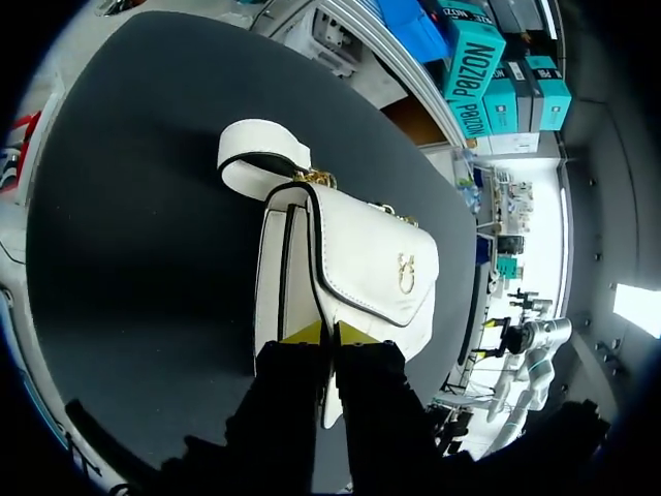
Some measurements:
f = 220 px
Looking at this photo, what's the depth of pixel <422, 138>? ~102.3 centimeters.
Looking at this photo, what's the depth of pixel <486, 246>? ~404.2 centimeters.
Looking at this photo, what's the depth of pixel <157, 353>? ~8.7 centimeters.
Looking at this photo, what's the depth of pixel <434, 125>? ~96.4 centimeters.
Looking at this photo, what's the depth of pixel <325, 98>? ~17.6 centimeters.
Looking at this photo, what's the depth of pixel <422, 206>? ~33.1 centimeters.
